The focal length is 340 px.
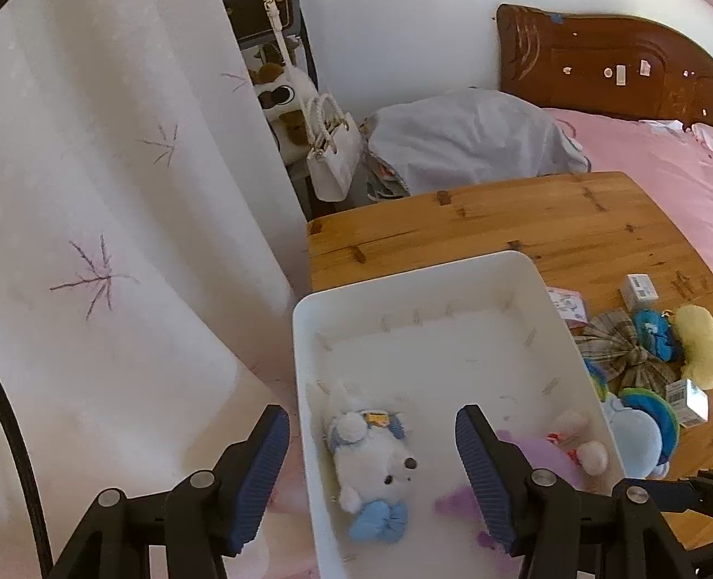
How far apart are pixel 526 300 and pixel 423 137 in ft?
1.865

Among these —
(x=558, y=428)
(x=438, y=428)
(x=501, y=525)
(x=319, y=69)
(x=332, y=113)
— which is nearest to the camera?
(x=501, y=525)

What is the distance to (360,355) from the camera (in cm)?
36.6

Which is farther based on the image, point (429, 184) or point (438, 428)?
point (429, 184)

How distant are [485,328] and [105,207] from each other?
373 mm

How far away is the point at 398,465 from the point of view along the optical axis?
9.72 inches

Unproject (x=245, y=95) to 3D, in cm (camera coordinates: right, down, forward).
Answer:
(-14.6, -25.9, 37.5)

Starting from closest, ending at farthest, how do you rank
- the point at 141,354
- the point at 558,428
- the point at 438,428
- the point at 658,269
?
the point at 141,354 < the point at 558,428 < the point at 438,428 < the point at 658,269

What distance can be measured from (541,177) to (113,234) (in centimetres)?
63.2

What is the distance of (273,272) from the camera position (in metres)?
0.400

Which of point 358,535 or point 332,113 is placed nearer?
point 358,535

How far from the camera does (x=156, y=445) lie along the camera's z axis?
0.657 ft

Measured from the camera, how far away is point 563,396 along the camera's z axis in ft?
0.844

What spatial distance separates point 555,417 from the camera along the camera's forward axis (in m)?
0.271

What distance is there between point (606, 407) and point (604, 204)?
40.5 cm

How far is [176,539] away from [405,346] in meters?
0.328

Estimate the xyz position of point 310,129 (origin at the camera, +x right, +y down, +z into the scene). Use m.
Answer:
(-0.097, -0.331, 0.638)

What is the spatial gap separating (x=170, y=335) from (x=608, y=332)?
0.438 m

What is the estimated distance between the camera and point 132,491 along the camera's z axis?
0.527 feet

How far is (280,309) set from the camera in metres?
0.416

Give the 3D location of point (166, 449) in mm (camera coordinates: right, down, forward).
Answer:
(-150, 119, 209)

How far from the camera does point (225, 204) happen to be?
1.023ft

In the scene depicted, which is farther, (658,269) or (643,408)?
(658,269)
